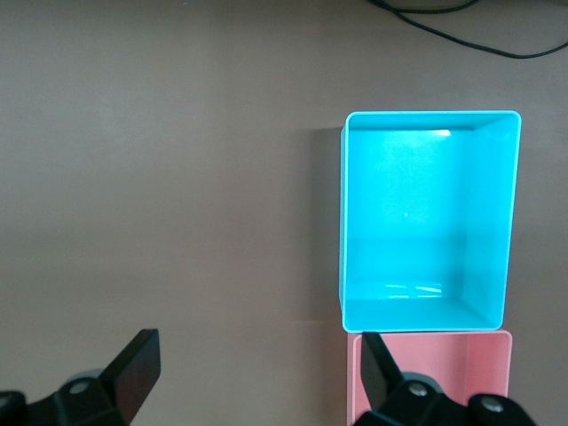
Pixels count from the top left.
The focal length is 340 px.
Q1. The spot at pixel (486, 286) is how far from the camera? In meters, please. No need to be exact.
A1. 0.53 m

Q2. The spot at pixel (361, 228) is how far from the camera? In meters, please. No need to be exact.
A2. 0.59 m

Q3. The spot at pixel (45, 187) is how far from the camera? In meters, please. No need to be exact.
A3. 0.58 m

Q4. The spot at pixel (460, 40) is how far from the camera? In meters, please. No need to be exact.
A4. 0.54 m

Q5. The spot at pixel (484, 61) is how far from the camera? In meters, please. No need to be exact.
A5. 0.55 m

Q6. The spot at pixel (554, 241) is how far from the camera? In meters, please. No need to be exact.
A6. 0.59 m

